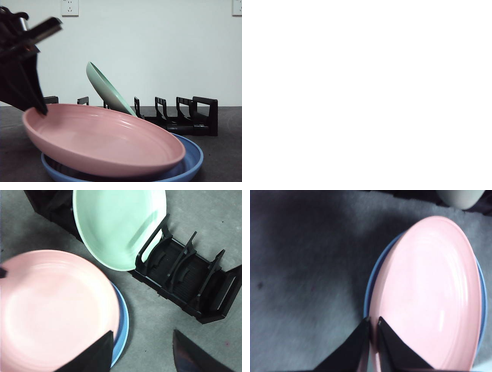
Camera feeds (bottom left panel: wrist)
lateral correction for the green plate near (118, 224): left
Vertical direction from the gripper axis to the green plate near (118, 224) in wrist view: up
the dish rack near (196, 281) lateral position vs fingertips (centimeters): 10.7 to the right
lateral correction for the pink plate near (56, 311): left
